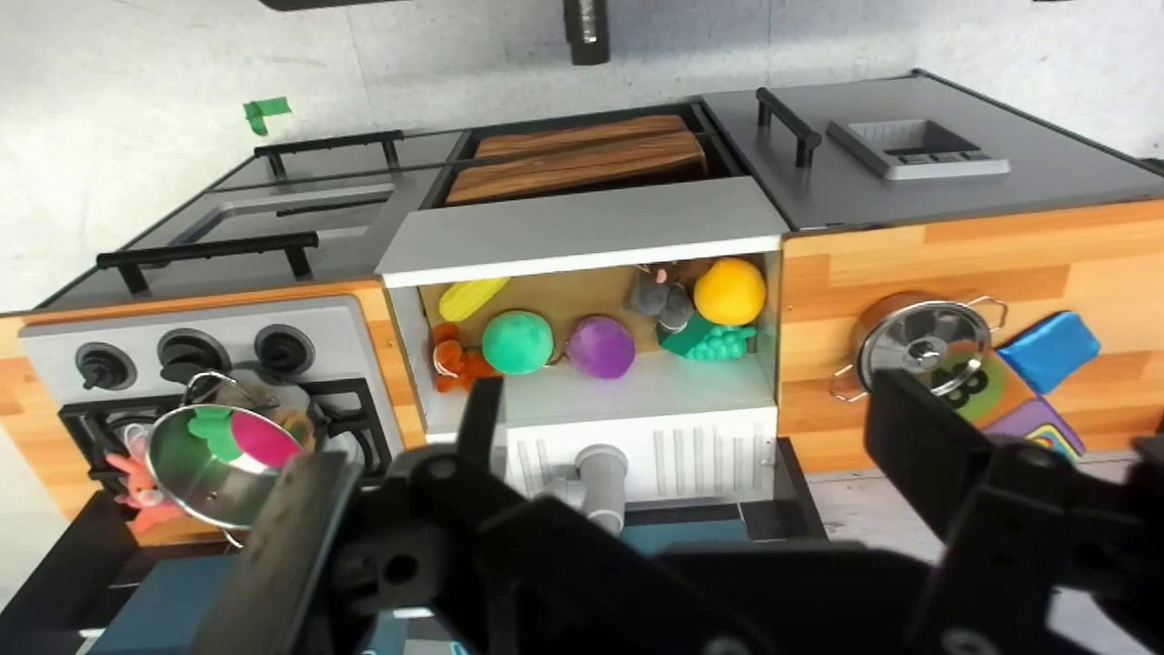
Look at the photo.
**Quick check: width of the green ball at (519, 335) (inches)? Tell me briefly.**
Maybe 3 inches.

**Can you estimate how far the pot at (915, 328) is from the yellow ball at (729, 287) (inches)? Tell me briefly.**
Close to 6 inches.

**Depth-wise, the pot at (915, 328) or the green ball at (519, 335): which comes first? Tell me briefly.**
Looks like the pot.

